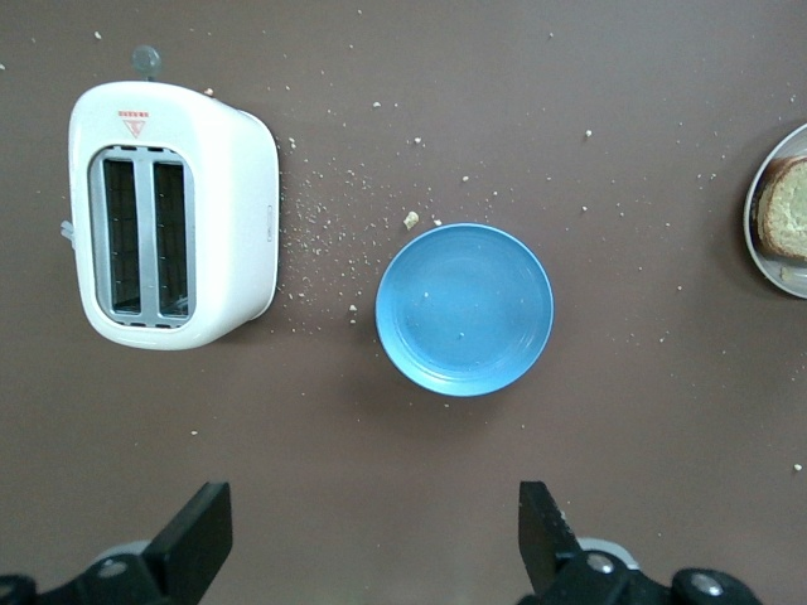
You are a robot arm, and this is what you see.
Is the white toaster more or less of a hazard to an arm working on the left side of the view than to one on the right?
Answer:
More.
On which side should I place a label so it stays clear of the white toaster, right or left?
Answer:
Right.
